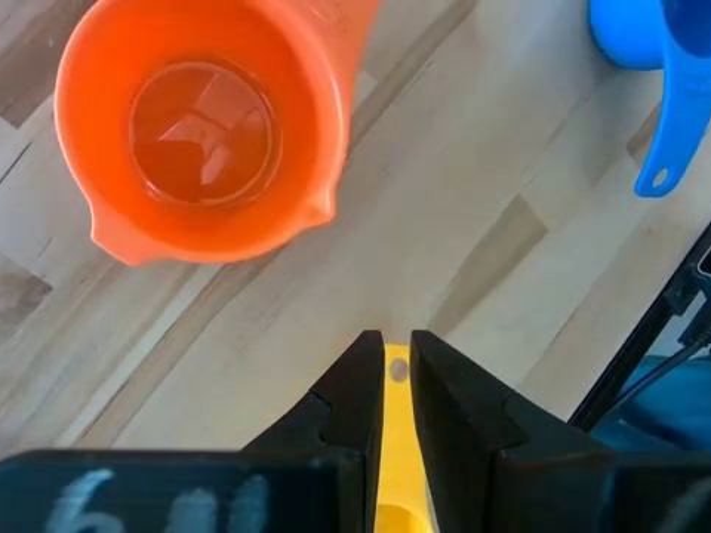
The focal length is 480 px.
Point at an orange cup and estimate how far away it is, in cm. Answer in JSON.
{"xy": [203, 95], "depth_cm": 18.6}
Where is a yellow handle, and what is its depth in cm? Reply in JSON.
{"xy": [402, 486], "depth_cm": 21.2}
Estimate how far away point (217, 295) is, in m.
0.207
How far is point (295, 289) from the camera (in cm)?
22.0
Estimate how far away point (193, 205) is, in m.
0.192
